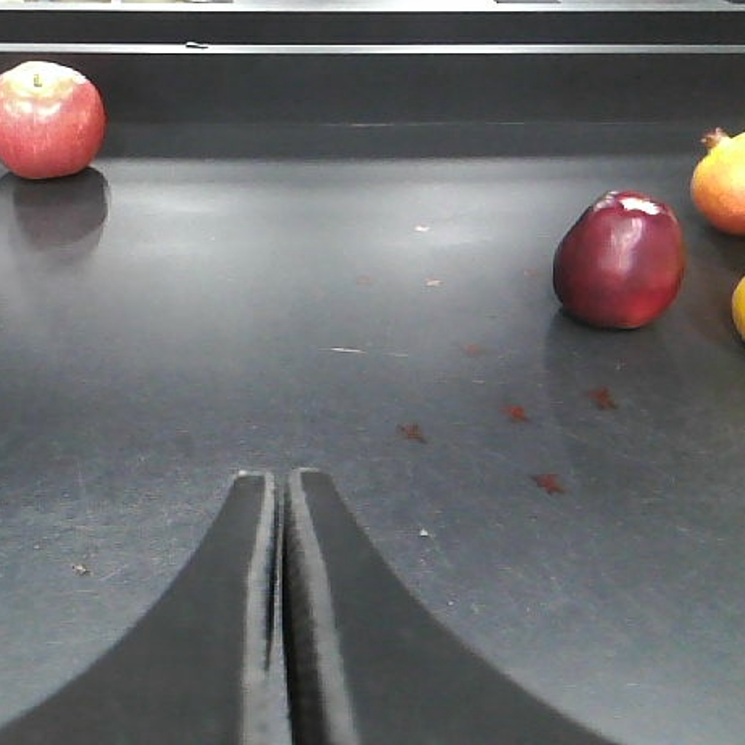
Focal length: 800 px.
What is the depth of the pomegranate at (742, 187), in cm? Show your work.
Physical size ~ 7.6 cm
Edge pixels: (742, 133), (742, 234)
Size in the image = 234 - 133 = 101 px
Distance from the camera = focal length * physical size / size in the image = 800 * 7.6 / 101 = 60.2 cm
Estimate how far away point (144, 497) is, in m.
0.416
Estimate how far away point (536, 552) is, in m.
0.393
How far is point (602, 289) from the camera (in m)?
0.506
